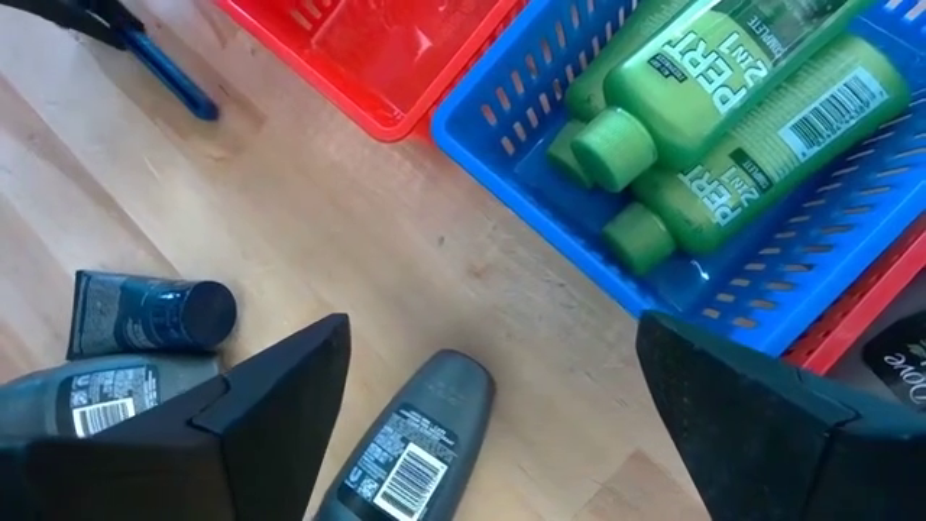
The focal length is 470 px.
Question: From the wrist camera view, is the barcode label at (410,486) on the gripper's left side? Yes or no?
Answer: Yes.

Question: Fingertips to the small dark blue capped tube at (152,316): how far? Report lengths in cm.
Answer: The separation between the fingertips and the small dark blue capped tube at (152,316) measures 16.9cm.

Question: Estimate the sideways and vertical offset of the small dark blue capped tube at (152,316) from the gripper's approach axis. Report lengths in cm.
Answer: In the gripper frame, pointing the fingers straight at the small dark blue capped tube at (152,316) calls for a shift of 14.3cm left and 3.8cm down.

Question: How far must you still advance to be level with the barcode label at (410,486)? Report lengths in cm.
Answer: Along where the gripper points, the separation between its tips and the barcode label at (410,486) is 2.6cm.

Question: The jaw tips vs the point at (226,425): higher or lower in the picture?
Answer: In the picture, the jaw tips appear higher than the point at (226,425).

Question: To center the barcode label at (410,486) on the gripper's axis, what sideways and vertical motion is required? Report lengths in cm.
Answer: The alignment correction needed for the barcode label at (410,486) in the gripper's frame is 2.8cm left and 7.2cm down.

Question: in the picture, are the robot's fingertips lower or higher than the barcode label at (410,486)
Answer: The robot's fingertips are higher in the picture.

